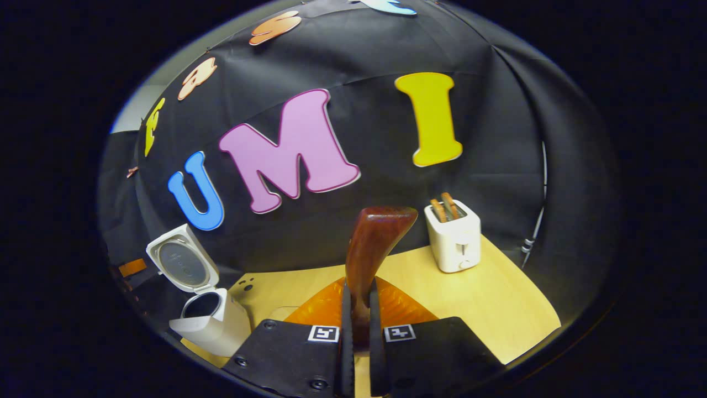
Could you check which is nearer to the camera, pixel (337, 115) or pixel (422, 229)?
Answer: pixel (337, 115)
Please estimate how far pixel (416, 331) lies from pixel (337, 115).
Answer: 0.442 metres
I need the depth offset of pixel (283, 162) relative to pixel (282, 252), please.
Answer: -0.167 metres
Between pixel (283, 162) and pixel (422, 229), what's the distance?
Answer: 0.478 metres
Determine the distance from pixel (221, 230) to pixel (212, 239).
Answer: 0.099 metres
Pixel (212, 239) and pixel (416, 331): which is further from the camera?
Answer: pixel (212, 239)
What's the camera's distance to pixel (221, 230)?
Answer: 0.512 metres
